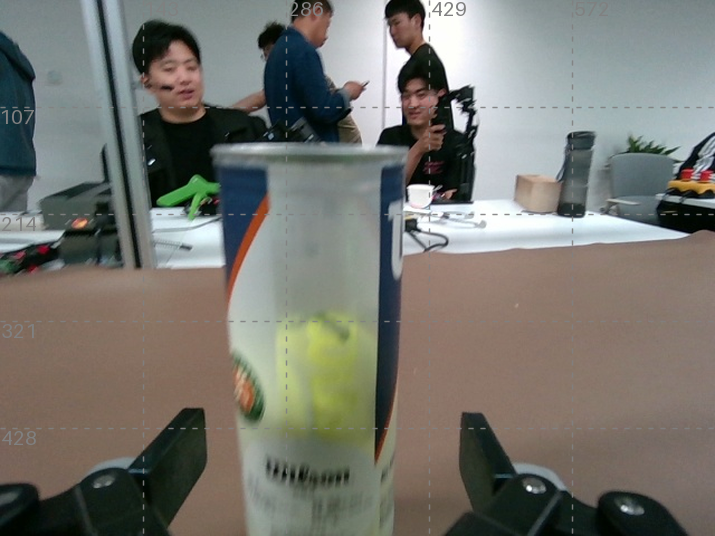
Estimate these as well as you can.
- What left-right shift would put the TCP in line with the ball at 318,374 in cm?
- left: 0.5 cm
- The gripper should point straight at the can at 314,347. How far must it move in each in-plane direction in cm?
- left: 0.6 cm, up: 3.6 cm
